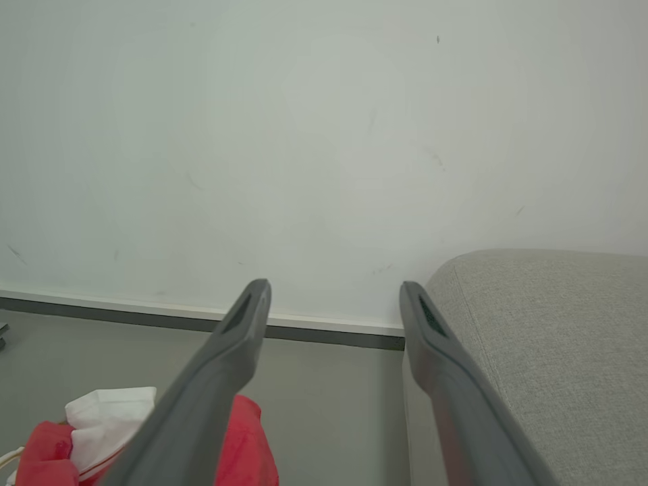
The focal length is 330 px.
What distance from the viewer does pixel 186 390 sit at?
0.219ft

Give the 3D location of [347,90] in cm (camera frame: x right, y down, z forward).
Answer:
(3.4, -23.2, 51.5)

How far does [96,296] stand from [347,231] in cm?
63.0

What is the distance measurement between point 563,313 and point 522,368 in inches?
3.31

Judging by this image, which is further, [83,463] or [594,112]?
[594,112]

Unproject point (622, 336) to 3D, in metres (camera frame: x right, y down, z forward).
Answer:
(0.263, 0.081, 0.262)

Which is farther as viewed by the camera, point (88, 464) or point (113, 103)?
point (113, 103)

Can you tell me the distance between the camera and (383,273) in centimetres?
64.8

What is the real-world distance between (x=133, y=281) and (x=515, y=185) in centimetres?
80.4

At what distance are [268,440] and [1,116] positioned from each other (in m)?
0.772

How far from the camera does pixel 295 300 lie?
0.711m

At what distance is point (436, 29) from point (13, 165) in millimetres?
812

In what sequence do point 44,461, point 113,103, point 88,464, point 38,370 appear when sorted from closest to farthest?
point 44,461 → point 88,464 → point 113,103 → point 38,370

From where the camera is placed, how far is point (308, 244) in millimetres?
643

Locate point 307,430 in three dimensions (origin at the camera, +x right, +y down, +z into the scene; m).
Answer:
(-0.032, 0.339, 0.564)

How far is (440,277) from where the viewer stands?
456 mm

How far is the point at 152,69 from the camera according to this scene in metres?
0.543

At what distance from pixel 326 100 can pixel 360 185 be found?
5.66 inches

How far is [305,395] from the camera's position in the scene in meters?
0.632

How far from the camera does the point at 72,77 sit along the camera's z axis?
0.567 m

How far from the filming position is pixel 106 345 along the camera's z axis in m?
0.748

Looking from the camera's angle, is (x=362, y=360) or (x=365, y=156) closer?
(x=365, y=156)

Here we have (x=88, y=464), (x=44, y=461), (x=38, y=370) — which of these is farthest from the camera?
(x=38, y=370)
